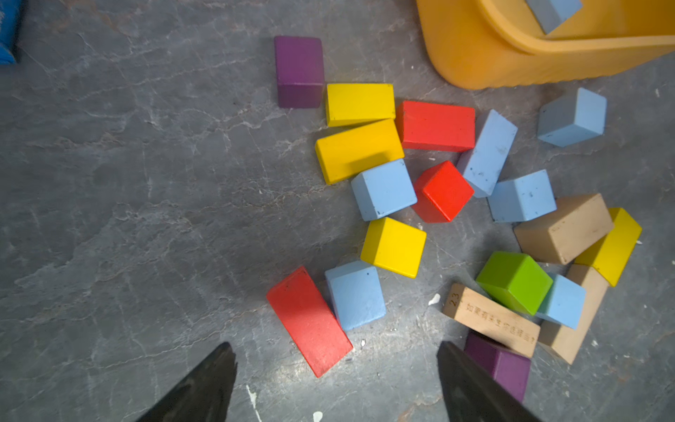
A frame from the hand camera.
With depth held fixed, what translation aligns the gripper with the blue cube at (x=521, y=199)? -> 13.5cm to the right, 1.8cm up.
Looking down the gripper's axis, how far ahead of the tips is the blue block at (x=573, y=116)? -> 13.5cm.
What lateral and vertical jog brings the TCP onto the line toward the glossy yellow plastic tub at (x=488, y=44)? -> 9.3cm to the right, 10.9cm up.
